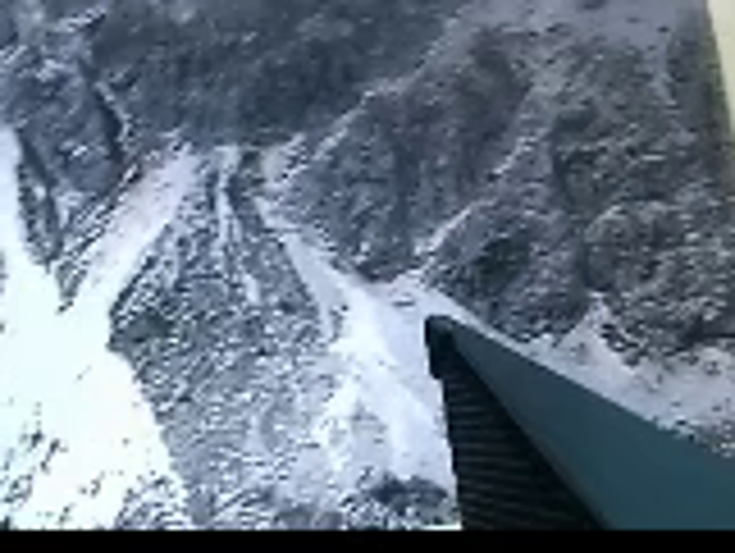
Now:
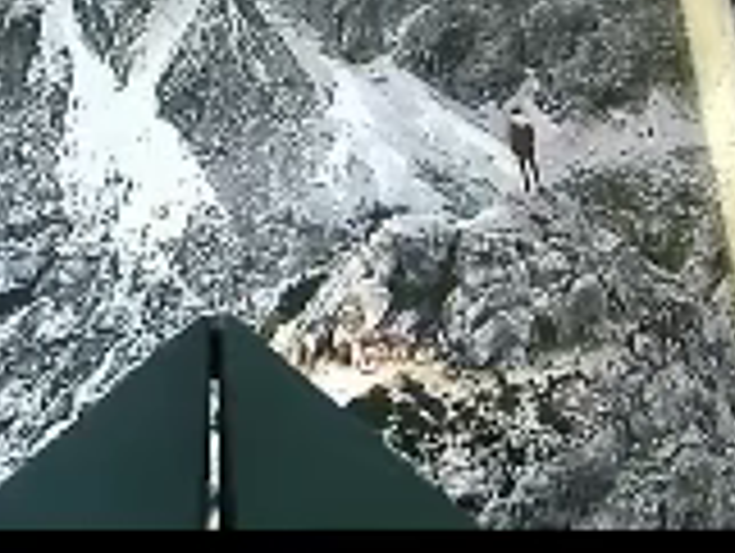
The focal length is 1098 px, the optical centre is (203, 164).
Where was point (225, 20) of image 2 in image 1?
[213, 222]
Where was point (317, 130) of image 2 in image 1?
[316, 370]
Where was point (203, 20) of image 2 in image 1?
[183, 221]
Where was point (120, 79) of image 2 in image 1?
[65, 297]
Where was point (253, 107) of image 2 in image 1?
[235, 337]
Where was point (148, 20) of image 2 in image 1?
[113, 219]
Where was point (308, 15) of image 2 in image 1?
[319, 218]
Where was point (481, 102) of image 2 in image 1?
[534, 336]
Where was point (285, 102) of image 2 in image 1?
[278, 332]
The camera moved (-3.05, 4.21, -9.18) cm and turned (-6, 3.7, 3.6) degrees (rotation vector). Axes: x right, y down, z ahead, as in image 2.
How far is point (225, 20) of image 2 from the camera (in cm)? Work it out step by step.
Match in image 1: (213, 222)
Lens distortion: small
Without the rotation = (213, 222) rotated by (6, -3.7, -3.6) degrees = (142, 108)
Parallax in y = 108 - 20 = 88 px
Pixels from centre = 108 - 164 = -56 px
Depth = (focal length * move down - pixels from centre * move ahead) / parallax = (1098 * 4.21 - (-56) * (-9.18)) / 88 = (4622.58 - 514.08) / 88 = 4108.5 / 88 = 46.7 cm
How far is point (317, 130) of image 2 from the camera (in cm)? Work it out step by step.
Match in image 1: (316, 370)
Lens distortion: small
Without the rotation = (316, 370) rotated by (6, -3.7, -3.6) degrees = (253, 247)
Parallax in y = 247 - 130 = 117 px
Pixels from centre = 247 - 164 = 83 px
Depth = (focal length * move down - pixels from centre * move ahead) / parallax = (1098 * 4.21 - 83 * (-9.18)) / 117 = (4622.58 - (-761.94)) / 117 = 5384.52 / 117 = 46.0 cm
